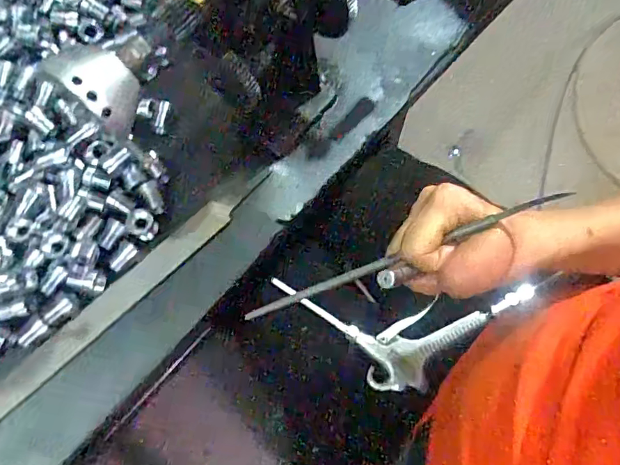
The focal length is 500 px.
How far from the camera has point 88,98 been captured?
249 millimetres

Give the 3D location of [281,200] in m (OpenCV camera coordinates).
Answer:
(-0.024, -0.028, 0.432)

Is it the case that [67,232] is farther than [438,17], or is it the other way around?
[438,17]

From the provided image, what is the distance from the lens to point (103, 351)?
395 mm

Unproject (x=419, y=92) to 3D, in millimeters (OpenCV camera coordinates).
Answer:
(107, -137, 484)

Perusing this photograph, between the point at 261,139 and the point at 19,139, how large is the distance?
0.20m

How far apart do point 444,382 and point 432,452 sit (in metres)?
0.06

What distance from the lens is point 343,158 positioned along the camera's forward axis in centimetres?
44.8

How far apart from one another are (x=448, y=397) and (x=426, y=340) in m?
0.05

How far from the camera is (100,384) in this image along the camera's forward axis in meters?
0.39

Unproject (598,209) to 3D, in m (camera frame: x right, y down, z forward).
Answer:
(0.210, -0.017, 0.357)

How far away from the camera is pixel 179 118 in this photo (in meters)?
0.44

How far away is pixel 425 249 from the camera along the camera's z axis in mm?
292

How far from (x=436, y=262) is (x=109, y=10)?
380 millimetres

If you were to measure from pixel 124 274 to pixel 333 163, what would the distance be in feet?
0.66

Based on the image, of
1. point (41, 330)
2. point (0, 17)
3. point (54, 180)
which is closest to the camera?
point (41, 330)

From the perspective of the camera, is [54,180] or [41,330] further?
[54,180]

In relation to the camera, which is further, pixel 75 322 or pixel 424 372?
pixel 424 372

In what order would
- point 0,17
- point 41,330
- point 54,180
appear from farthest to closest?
point 0,17, point 54,180, point 41,330

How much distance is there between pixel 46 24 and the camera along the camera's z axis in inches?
17.91

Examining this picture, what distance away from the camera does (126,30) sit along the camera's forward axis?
1.503 feet

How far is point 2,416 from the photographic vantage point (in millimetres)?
366

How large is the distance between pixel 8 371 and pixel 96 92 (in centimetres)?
24.6
